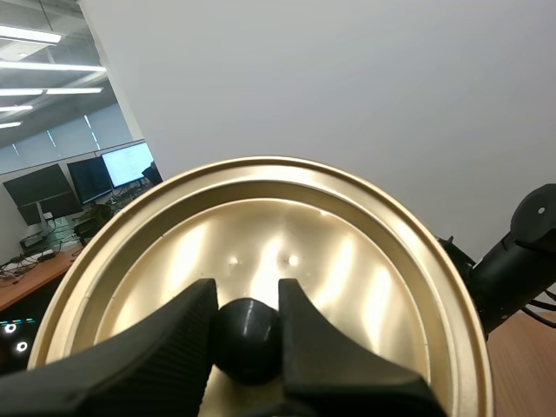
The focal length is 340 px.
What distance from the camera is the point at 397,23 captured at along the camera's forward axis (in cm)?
50.8

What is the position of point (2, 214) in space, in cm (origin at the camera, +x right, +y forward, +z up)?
(-194.3, 230.5, -4.5)

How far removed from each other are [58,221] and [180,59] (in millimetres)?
2432

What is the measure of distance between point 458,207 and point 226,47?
1.600 feet

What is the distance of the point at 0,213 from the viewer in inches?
90.57

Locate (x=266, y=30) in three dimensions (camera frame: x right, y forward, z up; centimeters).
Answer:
(-3.0, 55.5, 29.2)

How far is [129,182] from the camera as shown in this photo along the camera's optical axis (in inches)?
135.64

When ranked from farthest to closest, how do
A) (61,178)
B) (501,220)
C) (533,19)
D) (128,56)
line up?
1. (61,178)
2. (128,56)
3. (501,220)
4. (533,19)

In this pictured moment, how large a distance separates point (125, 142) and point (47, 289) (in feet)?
8.054

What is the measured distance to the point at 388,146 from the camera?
1.891ft

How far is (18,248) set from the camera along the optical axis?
2.348m

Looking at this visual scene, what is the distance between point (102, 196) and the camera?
9.925 feet

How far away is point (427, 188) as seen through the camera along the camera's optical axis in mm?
586

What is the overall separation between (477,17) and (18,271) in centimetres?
260.4

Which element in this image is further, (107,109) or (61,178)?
(107,109)

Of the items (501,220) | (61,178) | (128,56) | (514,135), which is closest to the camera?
(514,135)

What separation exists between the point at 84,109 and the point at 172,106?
383.7 cm

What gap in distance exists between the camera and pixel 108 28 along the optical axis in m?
0.619

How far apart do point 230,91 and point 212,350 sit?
1.845 ft

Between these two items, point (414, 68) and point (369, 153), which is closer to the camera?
point (414, 68)

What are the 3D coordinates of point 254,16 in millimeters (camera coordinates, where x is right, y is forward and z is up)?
(-49, 551, 313)

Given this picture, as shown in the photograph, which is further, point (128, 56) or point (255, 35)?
point (128, 56)

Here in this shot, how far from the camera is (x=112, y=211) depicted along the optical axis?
2.685m
